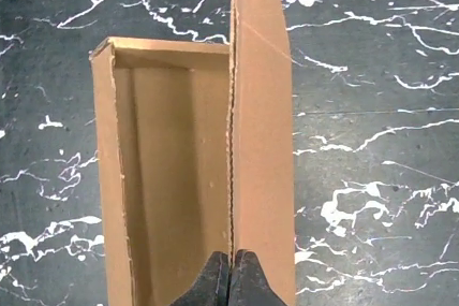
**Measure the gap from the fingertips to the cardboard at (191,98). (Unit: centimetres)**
around 14.5 cm

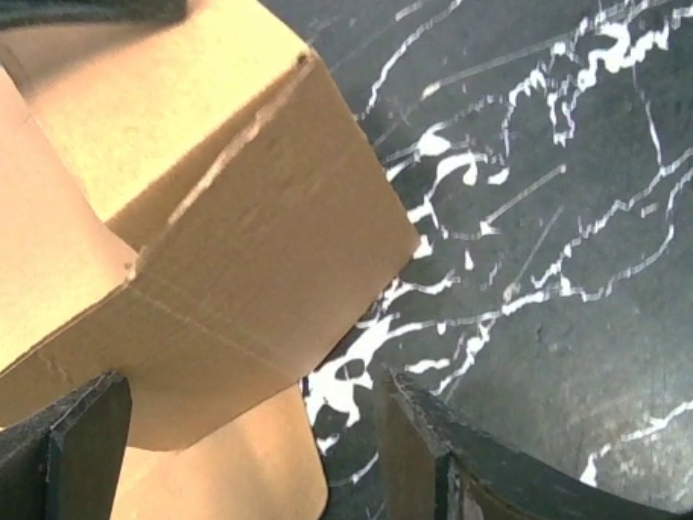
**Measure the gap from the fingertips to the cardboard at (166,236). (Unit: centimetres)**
around 4.2 cm

